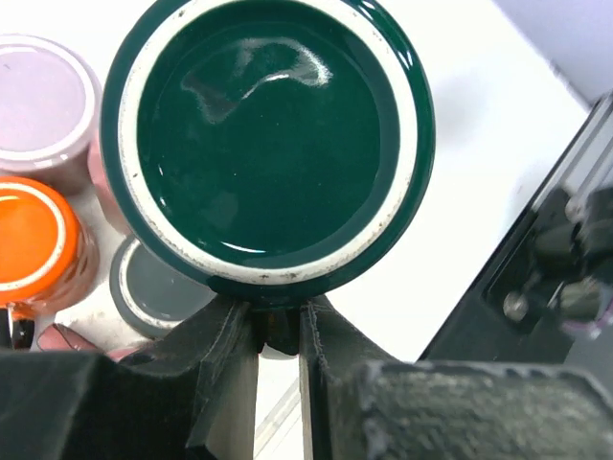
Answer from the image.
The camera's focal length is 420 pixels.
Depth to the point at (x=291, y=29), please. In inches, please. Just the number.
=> 3.7
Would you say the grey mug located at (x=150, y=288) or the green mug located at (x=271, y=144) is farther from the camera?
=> grey mug
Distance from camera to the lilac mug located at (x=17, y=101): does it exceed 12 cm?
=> Yep
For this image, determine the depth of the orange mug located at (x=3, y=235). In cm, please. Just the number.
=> 25.1
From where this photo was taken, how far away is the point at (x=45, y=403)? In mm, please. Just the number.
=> 31
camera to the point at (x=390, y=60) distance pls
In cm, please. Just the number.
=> 9.2
